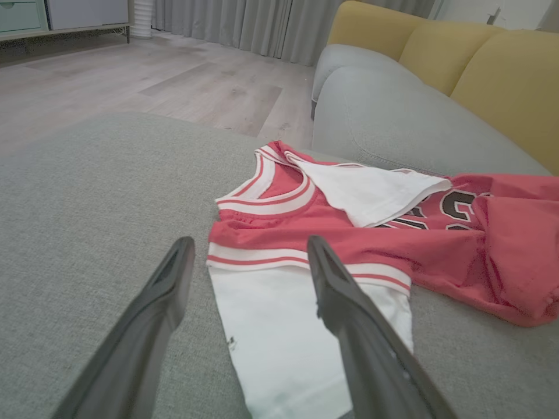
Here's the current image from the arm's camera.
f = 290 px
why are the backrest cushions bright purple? They aren't purple, the backrest cushions are yellow.
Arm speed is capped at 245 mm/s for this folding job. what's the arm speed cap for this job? The arm speed cap is 245 mm/s.
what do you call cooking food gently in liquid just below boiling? simmering
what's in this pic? A red and white jersey lies on a grey fabric surface in front of two dark gripper fingers, with yellow cushions, a wood-look floor and curtains behind.
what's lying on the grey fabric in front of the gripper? a red and white jersey
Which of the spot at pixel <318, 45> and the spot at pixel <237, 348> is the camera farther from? It would be the spot at pixel <318, 45>.
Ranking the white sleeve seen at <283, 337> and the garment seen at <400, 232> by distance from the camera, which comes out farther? I'd go with the garment.
